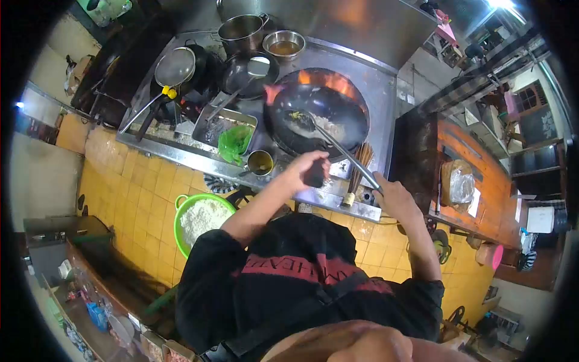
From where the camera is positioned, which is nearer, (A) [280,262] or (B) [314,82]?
(A) [280,262]

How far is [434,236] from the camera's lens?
1290mm

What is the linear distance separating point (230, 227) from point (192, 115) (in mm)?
581

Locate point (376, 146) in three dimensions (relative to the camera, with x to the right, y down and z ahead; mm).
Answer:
(378, -169, 809)

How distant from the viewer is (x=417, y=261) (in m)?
0.34

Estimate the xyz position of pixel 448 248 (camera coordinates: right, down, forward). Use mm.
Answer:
(1438, 627, 1226)

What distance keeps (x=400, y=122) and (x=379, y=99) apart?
0.23 m

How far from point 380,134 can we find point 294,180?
0.61m

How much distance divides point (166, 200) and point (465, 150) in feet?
7.05

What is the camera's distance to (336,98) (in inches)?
28.72

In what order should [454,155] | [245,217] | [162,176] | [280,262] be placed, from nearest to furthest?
[280,262] < [245,217] < [454,155] < [162,176]

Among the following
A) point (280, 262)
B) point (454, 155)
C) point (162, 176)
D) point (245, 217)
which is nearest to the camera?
point (280, 262)

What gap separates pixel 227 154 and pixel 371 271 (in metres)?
1.46

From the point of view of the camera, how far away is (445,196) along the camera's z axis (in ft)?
2.06

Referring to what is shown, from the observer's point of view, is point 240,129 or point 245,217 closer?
point 245,217

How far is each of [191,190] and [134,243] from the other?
36.27 inches

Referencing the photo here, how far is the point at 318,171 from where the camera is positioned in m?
0.42

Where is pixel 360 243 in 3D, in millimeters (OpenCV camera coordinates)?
(524, 499, 1384)

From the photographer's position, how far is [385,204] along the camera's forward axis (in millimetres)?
391

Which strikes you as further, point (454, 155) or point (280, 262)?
point (454, 155)

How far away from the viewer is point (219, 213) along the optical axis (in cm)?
78.5

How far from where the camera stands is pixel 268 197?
41.1 centimetres

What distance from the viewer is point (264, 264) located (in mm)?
278
